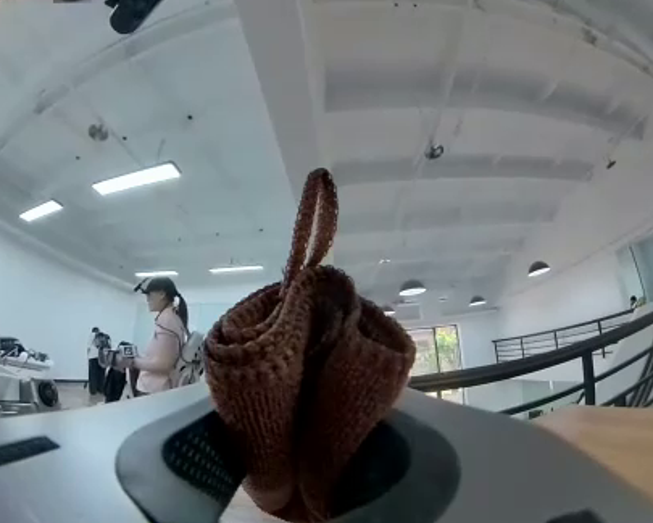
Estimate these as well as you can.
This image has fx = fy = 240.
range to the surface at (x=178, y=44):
1.563 meters
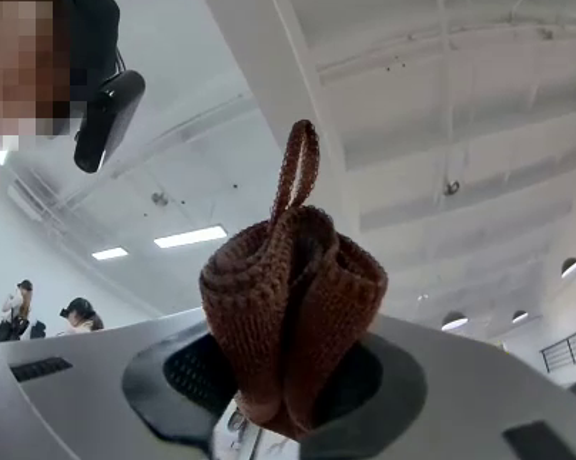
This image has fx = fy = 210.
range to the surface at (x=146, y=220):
4.140 meters
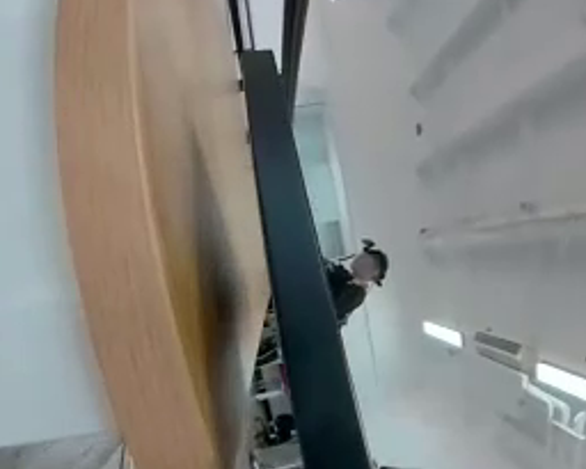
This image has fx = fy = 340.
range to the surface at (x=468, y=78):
4.727 meters
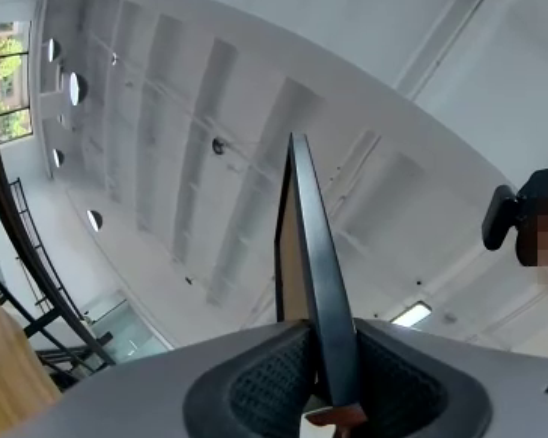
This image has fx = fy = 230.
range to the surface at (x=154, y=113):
4.688 meters
